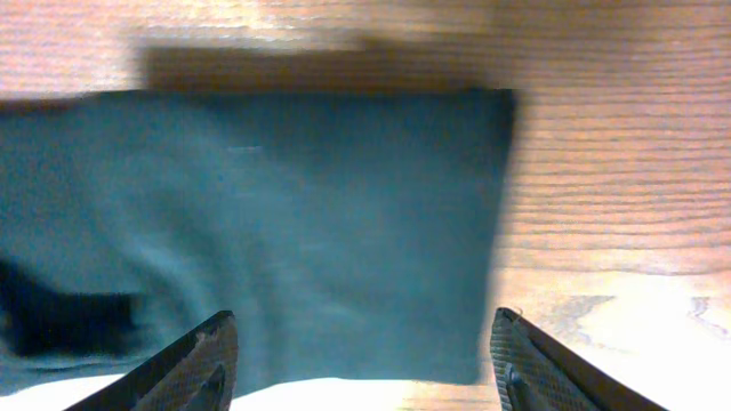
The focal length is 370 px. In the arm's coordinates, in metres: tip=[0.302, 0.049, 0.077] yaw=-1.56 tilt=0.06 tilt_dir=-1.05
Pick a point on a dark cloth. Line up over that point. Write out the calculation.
Dark cloth: pixel (290, 209)
Spot straight below the gripper: (354, 216)
Gap right in the image: about -0.028 m
Gap up in the image: about 0.002 m
Image right, in the arm's axes = (cos(yaw), sin(yaw)) = (cos(-1.56), sin(-1.56)) = (0.011, -1.000)
Image up, in the arm's axes = (-sin(yaw), cos(yaw)) = (1.000, 0.011)
Move = gap right * image right + gap up * image up = -0.028 * (0.011, -1.000) + 0.002 * (1.000, 0.011) = (0.002, 0.028) m
Goal = tip + move = (0.302, 0.049) + (0.002, 0.028) = (0.304, 0.077) m
Length of the move = sqrt(0.002^2 + 0.028^2) = 0.028 m
Already lined up (within 0.02 m)? 0.028 >= 0.02, so no
